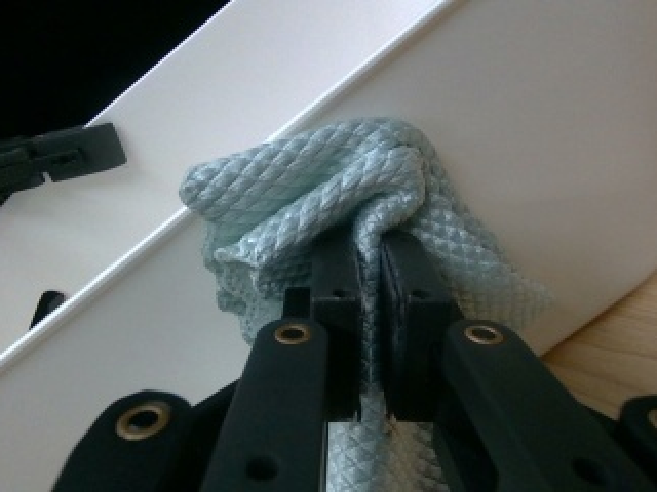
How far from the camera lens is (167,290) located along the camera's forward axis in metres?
0.10

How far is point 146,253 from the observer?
9.3cm

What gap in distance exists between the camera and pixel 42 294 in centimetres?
22.5

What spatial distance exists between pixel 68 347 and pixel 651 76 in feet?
0.49

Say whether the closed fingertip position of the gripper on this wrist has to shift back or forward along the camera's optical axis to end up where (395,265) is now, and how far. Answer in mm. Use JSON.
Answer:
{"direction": "back", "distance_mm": 28}

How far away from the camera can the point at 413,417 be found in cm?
8.1

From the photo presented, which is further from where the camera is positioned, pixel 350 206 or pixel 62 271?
pixel 62 271

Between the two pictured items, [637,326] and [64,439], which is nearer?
[64,439]

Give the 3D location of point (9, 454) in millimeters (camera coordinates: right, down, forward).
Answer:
(-84, 55, 114)

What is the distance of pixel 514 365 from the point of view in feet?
0.21

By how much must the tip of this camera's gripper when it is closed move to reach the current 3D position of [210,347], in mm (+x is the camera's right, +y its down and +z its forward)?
(-37, 20, 4)

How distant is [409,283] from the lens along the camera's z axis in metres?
0.08

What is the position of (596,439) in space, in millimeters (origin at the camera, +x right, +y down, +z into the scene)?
(30, 22, 51)

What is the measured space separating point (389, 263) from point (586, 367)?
0.421 feet

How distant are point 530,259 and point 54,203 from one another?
0.24 m

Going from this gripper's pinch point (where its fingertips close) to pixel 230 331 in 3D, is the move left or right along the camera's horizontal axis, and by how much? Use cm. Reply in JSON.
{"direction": "left", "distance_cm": 3.1}

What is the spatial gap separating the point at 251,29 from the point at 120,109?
8.3cm

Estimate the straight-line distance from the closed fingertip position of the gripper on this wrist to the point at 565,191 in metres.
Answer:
0.06

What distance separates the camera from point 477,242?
10.3cm

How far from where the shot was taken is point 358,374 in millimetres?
79

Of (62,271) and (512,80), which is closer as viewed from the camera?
(512,80)

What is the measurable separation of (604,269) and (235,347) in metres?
0.13

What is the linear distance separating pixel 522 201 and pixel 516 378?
0.07 m

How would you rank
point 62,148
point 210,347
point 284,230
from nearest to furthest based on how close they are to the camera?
point 284,230 < point 210,347 < point 62,148

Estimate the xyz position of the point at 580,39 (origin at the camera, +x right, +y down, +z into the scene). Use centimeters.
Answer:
(5.3, -4.3, 9.4)

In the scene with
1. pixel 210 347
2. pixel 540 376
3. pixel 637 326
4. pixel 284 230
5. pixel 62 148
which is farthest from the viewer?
pixel 62 148

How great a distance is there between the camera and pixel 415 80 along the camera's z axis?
9.1cm
